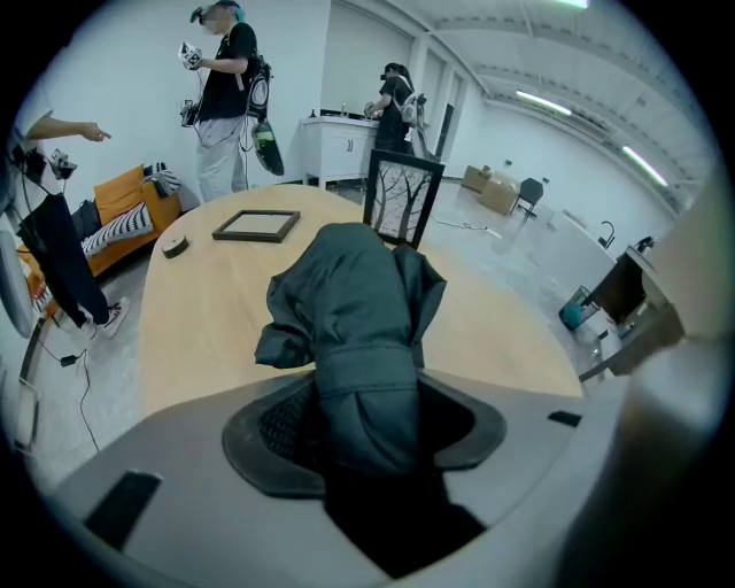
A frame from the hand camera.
The distance from the camera to the spot at pixel 439,179 comes out to twenty-one centimetres.
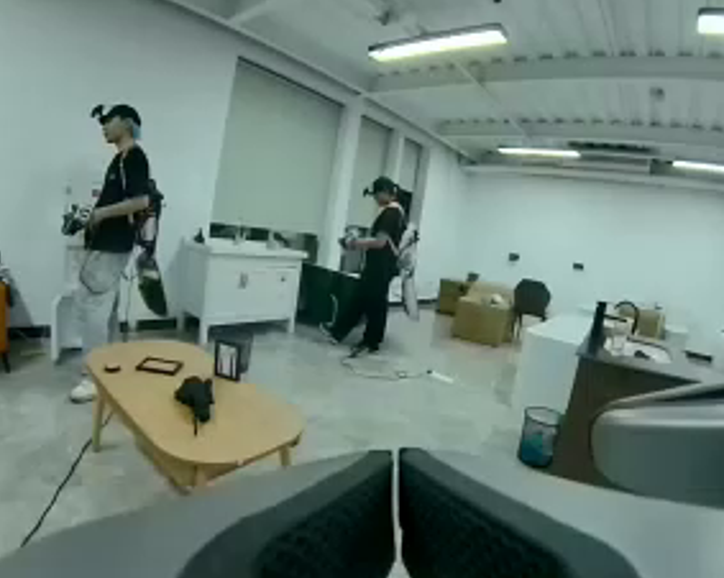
The distance from the camera to the spot at pixel 275,88 comes out to three hundred fifty-seven centimetres.
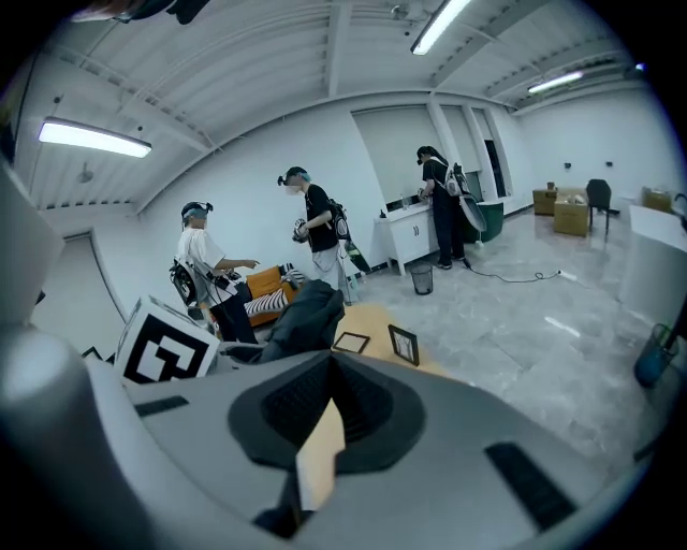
The distance from the camera to the spot at pixel 345,144 comes out to one hundred eighty-nine centimetres.
